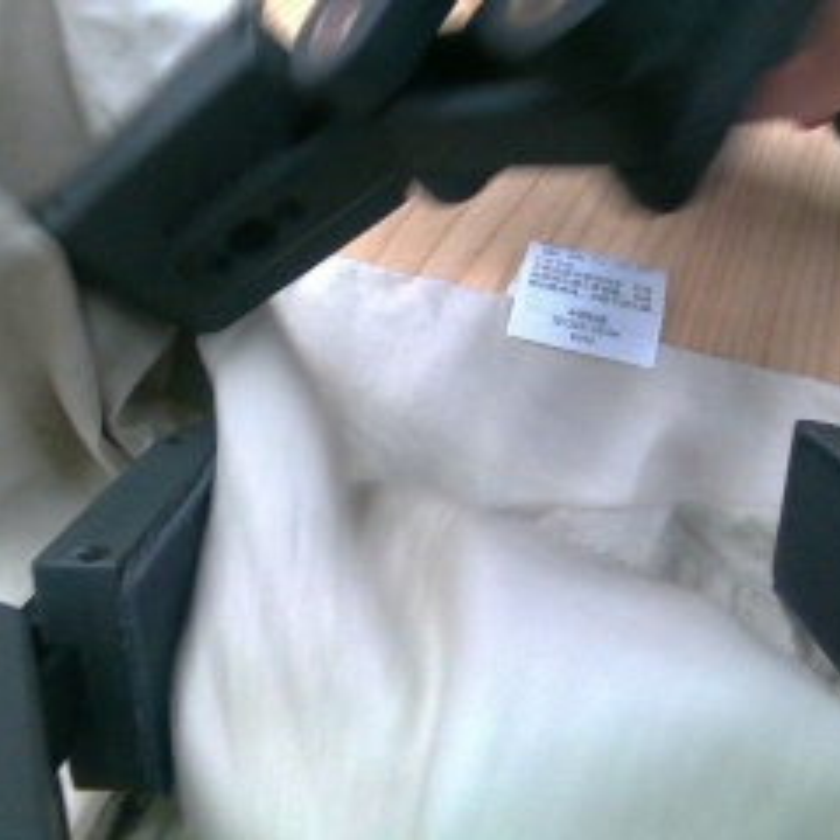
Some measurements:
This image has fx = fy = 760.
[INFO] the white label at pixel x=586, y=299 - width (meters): 0.03
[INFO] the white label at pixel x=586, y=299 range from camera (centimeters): 15
